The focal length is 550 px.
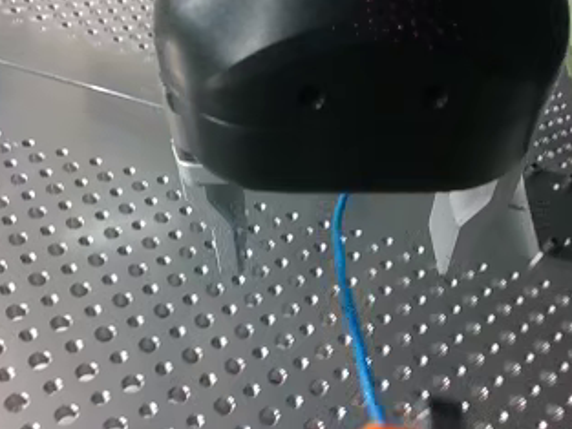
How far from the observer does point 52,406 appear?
0.738ft

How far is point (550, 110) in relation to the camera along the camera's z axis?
1.650ft

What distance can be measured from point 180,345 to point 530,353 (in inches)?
7.32

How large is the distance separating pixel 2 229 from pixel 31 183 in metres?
0.036

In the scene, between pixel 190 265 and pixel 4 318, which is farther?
pixel 190 265

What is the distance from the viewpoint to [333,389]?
25.5 centimetres

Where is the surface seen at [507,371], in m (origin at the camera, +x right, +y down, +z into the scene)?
(0.114, 0.081, 0.283)

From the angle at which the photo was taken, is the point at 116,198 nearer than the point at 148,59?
Yes

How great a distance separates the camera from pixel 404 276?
31.7 centimetres

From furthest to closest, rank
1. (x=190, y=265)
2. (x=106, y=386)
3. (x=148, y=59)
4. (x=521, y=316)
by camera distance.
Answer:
(x=148, y=59) > (x=521, y=316) > (x=190, y=265) > (x=106, y=386)

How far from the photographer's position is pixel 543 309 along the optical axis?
1.052ft

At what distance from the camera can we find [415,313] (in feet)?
0.979

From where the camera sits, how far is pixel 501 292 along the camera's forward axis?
32.4cm

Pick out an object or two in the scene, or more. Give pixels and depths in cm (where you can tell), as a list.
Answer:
- blue cable (351, 313)
- perforated bench (44, 316): 25.3 cm

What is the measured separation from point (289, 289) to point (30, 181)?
154mm

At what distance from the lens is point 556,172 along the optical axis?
16.55 inches

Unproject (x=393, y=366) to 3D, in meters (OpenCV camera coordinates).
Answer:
(0.053, 0.075, 0.271)

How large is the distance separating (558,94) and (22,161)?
1.529ft
